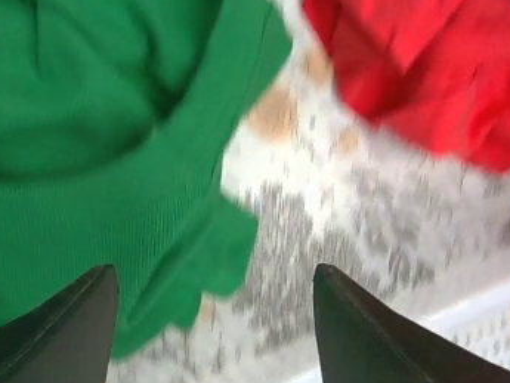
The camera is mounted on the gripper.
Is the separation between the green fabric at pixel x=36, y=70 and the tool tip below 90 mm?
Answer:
nope
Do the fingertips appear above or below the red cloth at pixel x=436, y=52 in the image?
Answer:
below
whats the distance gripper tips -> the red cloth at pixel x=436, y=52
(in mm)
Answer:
196 mm
